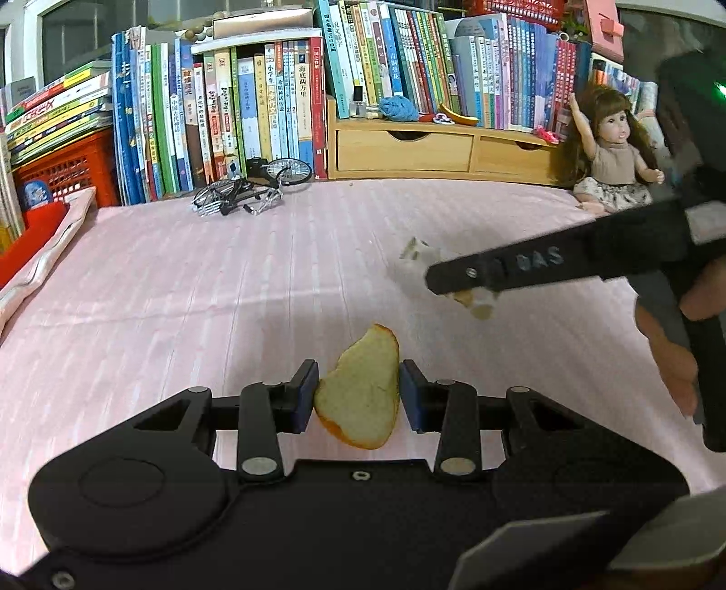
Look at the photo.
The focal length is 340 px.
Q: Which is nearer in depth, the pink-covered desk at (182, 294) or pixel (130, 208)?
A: the pink-covered desk at (182, 294)
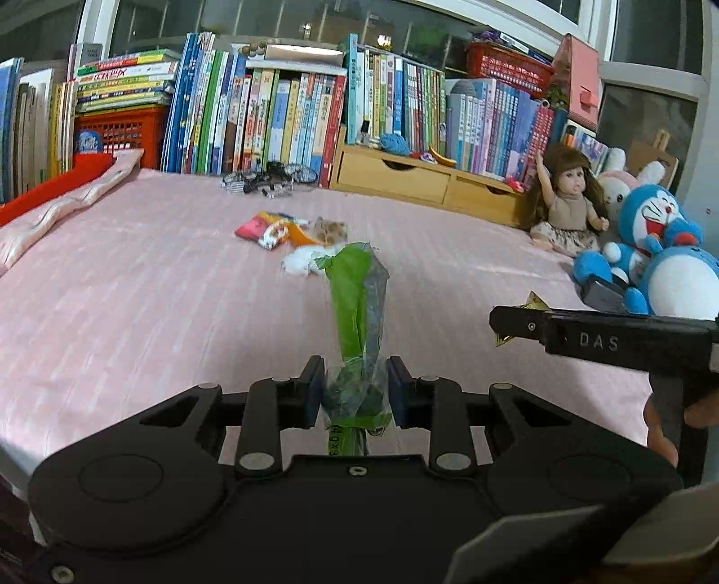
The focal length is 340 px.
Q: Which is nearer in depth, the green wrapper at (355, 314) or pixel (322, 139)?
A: the green wrapper at (355, 314)
